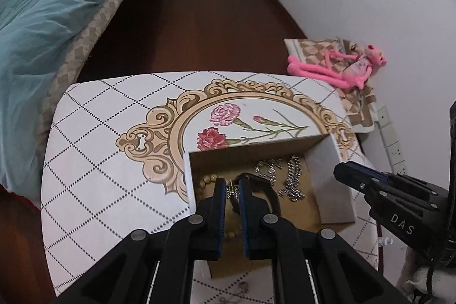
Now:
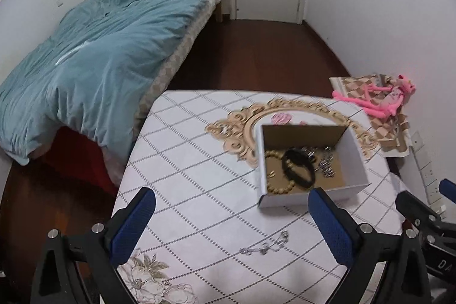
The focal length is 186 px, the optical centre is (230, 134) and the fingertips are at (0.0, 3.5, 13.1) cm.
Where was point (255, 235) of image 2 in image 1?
[207, 291]
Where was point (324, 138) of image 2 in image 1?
[291, 149]
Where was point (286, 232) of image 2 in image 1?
[245, 283]
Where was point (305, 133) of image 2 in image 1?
[265, 149]
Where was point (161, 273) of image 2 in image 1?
out of view
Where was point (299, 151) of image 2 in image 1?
[255, 175]
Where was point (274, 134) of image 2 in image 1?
[212, 156]
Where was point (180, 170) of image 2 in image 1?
[95, 214]
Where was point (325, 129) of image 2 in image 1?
[295, 139]
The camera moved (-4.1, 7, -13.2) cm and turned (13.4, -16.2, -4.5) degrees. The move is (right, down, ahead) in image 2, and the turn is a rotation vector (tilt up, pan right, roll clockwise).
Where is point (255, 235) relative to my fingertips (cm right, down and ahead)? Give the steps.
Same point in image 1: (207, 291)
Lens distortion: too large to triangulate
Estimated depth: about 25.4 cm
Right of the camera: about 3.7 cm
Down from the camera: about 15.4 cm
From the fingertips = (right, down, depth) - fingertips = (3.7, 15.4, 25.4) - (0.0, 3.5, 13.1) = (3.7, 11.9, 12.3) cm
Would closing now pinch that exact spot? no
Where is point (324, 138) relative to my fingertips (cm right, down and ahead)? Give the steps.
Same point in image 1: (291, 149)
Lens distortion: small
Corrected for the turn = (291, 149) rotated by (-13.4, 16.2, 4.5) degrees = (359, 209)
Shift in y = 209 - 138 = 71 px
Pixels from centre = 209 - 134 = 75 px
Depth = (focal length * move down - pixels from centre * move ahead) / shift = (186 * 7 - 75 * (-13.2)) / 71 = (1302 - (-990)) / 71 = 2292 / 71 = 32.3 cm
Right of the camera: about 17.8 cm
Down from the camera: about 0.8 cm
From the fingertips = (right, down, depth) - fingertips = (17.8, 0.8, 32.3) - (0.0, 3.5, 13.1) = (17.8, -2.7, 19.2) cm
Would closing now pinch that exact spot? no
